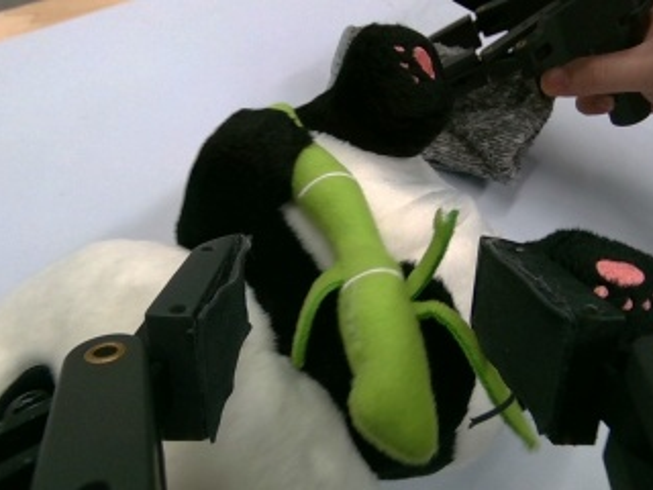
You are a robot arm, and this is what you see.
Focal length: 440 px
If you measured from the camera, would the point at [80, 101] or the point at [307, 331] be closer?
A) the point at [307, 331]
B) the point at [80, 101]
A)
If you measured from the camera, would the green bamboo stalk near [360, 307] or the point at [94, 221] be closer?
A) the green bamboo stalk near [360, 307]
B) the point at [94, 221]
A)
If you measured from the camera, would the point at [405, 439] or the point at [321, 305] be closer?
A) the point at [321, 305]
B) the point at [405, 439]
B)
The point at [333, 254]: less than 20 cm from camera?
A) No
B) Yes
B)
